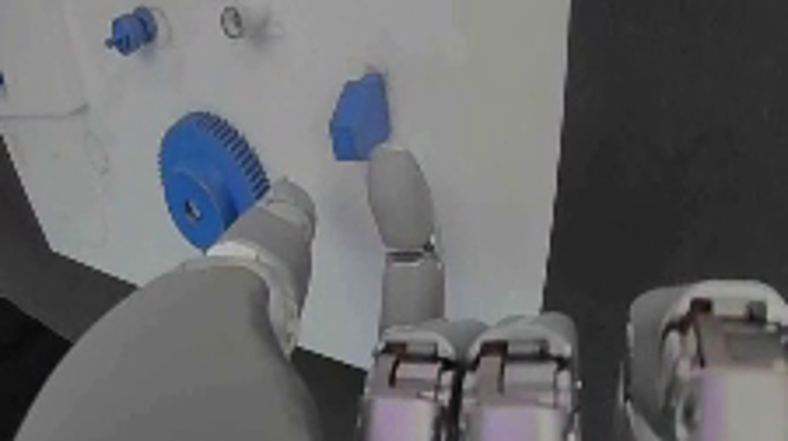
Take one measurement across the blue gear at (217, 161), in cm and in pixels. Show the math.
True size ≈ 4.2 cm
Endpoints: (170, 205), (244, 137)
Size in the image = √((244 - 170)² + (205 - 137)²) = 100 px
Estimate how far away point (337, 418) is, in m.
0.248
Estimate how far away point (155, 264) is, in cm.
26.8
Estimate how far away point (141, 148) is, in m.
0.224
